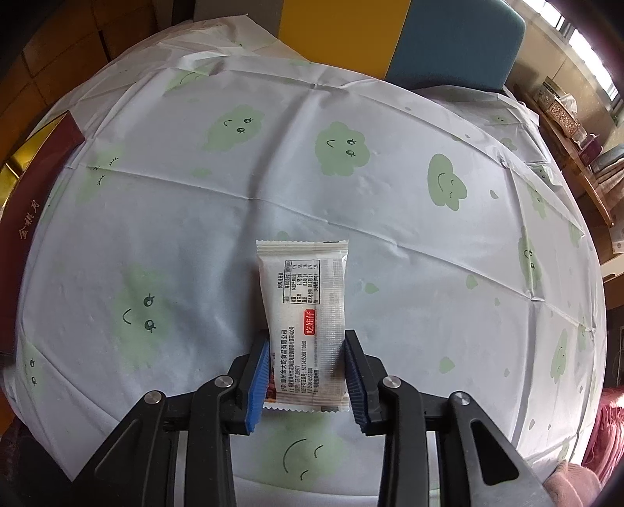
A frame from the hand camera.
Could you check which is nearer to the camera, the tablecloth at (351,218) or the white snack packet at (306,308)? The white snack packet
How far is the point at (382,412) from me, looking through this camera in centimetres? 6.6cm
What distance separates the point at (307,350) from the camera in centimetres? 10.9cm
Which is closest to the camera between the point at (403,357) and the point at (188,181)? The point at (403,357)
